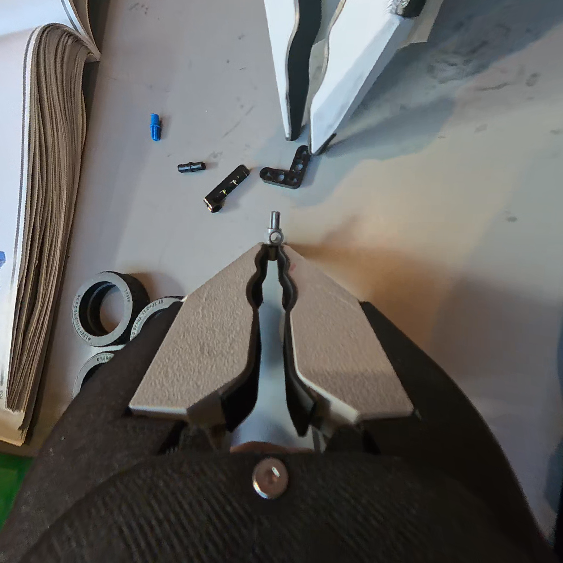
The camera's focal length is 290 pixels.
- the grey table at <453, 209> camera distance: 5.4 inches.
- farther target (the small grey connector pin at <276, 228>, the black pin at <191, 167>): The black pin.
- the blue pin at <155, 127> distance from lens: 7.0 inches.
- camera-to-black straight beam at <226, 188> distance: 6.3 inches.
- closest to lens, the point at <491, 399> or the point at <460, 8>: The point at <491, 399>.
- the point at <391, 417> depth estimate: 2.5 inches.
